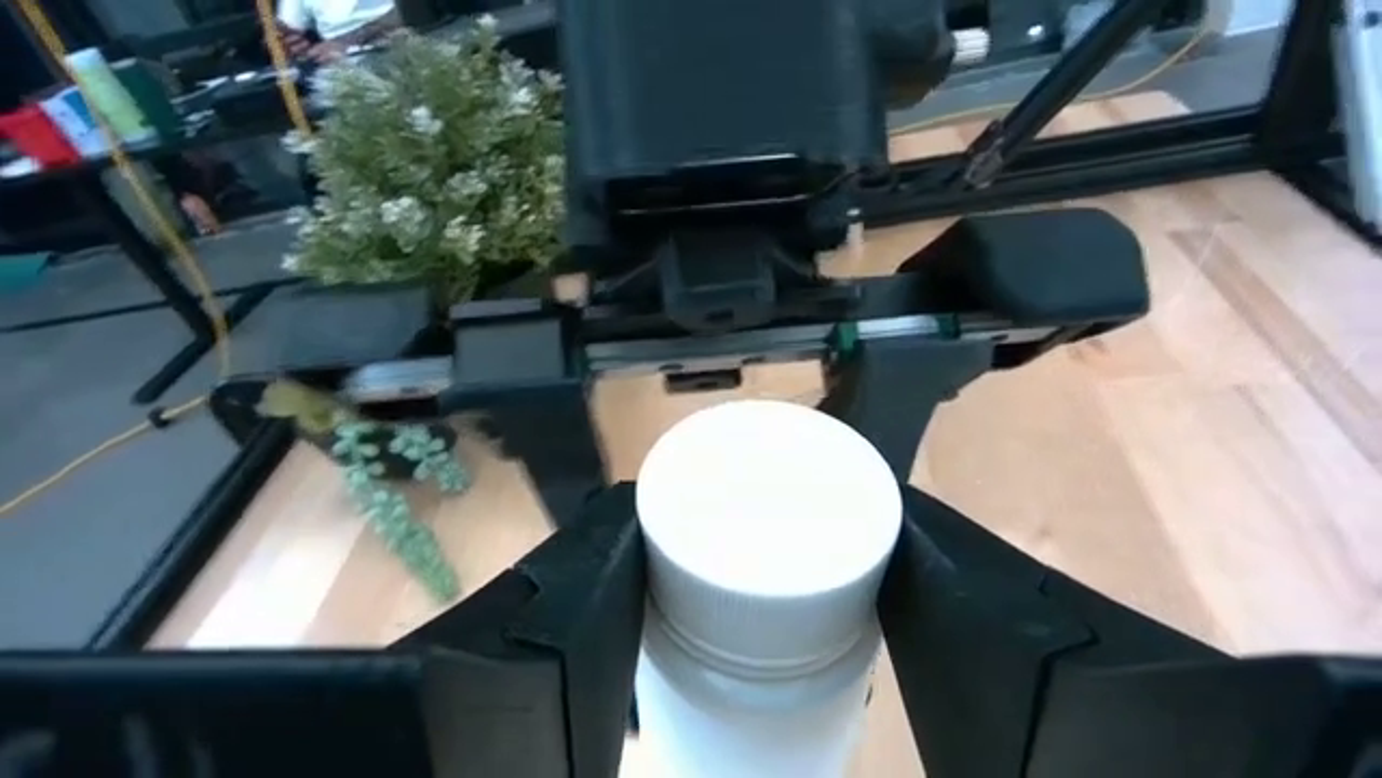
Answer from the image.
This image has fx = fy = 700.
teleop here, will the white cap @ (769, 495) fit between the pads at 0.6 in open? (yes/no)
No.

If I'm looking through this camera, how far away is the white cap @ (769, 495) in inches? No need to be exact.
About 4 in.

